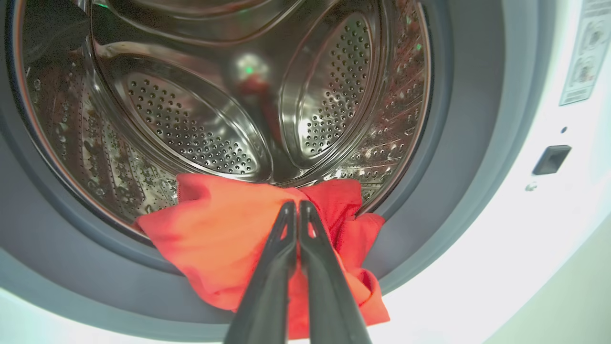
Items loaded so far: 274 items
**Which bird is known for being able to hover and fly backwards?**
The hummingbird

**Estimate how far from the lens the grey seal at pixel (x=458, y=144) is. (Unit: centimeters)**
Relative to the camera, the grey seal at pixel (x=458, y=144) sits at a depth of 15.3 centimetres.

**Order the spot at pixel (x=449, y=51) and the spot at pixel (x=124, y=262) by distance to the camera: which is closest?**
Of the spot at pixel (x=449, y=51) and the spot at pixel (x=124, y=262), the shallower in depth is the spot at pixel (x=449, y=51).

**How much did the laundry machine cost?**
The photo doesn't show the machine's price, so I can't tell.

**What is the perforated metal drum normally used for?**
It holds and tumbles laundry while the machine runs.

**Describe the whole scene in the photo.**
A gripper with dark jaws is holding a bright red-orange cloth at the opening of a front-loading laundry machine. Behind the cloth is a shiny metal drum with many small holes, surrounded by a grey rim. The machine's white front is visible around the edge, with a label at the upper right.

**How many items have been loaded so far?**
274 items

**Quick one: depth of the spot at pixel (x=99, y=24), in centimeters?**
The camera is separated from the spot at pixel (x=99, y=24) by 33.8 centimetres.

